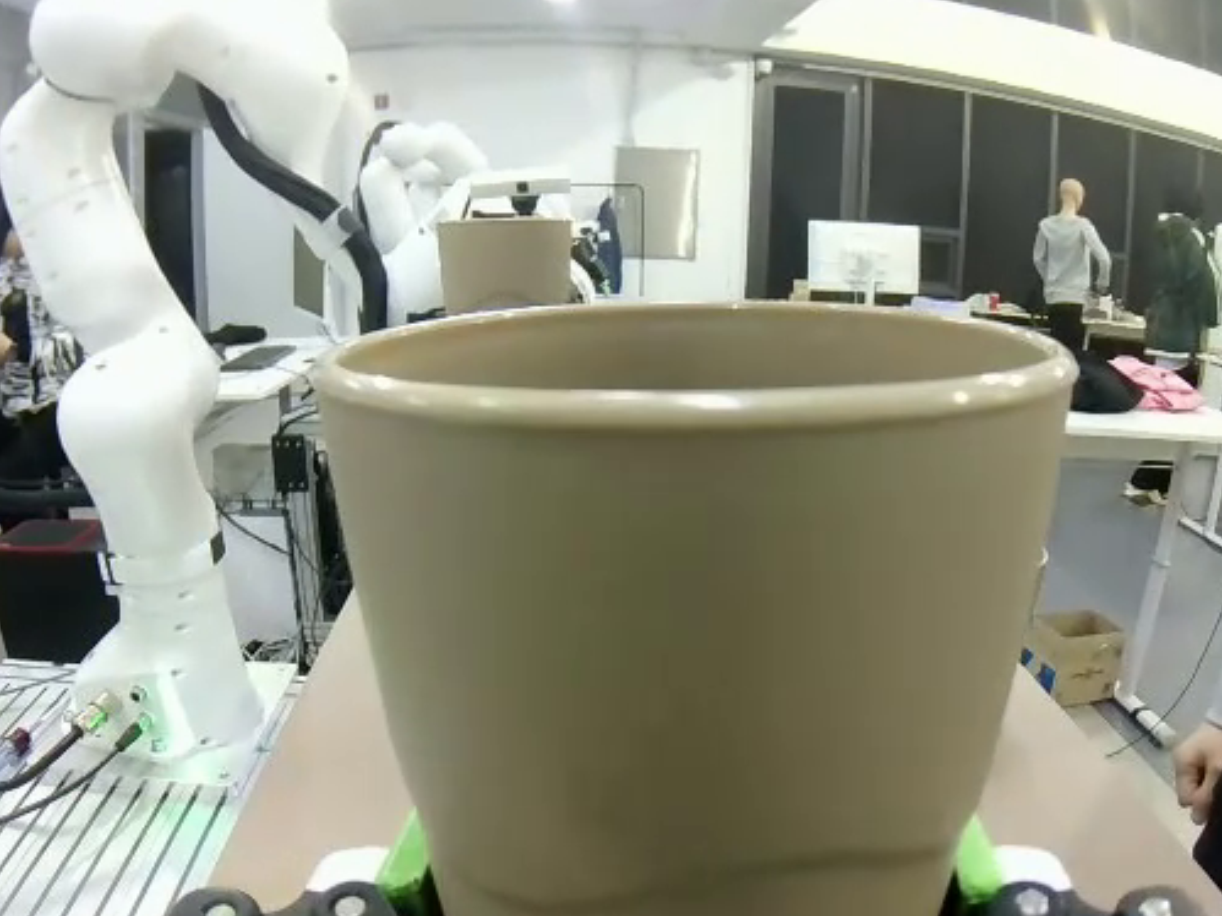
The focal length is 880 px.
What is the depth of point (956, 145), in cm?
529.6
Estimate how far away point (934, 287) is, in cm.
559.7
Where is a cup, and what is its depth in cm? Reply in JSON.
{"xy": [696, 559], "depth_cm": 6.1}
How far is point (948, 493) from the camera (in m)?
0.062
